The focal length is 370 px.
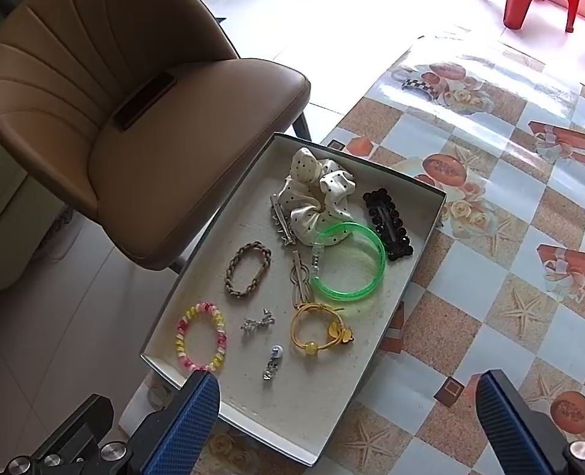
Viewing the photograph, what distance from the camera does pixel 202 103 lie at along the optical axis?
713 mm

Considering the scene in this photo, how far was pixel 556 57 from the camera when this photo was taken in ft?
3.733

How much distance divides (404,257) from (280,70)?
0.529 meters

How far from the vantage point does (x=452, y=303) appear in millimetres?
334

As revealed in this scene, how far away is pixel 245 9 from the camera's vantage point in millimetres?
1670

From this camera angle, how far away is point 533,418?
0.075 metres

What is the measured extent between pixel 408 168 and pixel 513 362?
242 mm

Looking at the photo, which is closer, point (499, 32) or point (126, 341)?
point (126, 341)

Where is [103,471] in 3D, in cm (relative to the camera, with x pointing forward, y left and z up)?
(7.0, 5.0, -5.5)

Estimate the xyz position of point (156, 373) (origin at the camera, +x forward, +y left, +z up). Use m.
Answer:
(0.371, 0.155, -0.145)

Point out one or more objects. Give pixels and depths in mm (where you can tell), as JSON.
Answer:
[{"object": "green bangle", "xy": [350, 261]}, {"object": "shallow grey box", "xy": [419, 237], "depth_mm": 366}, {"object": "brown braided band", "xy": [248, 268]}, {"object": "checked tablecloth", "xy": [536, 204], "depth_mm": 353}, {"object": "yellow hair tie", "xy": [320, 328]}, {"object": "polka-dot scrunchie", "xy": [317, 195], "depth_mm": 392}]

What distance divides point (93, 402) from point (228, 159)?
0.546 m

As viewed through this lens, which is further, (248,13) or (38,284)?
(248,13)

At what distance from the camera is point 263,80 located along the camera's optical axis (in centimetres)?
70.7

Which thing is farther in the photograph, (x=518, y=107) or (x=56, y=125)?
(x=56, y=125)

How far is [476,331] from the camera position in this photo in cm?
31.6

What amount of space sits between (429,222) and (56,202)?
4.218ft

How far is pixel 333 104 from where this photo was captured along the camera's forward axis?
1236mm
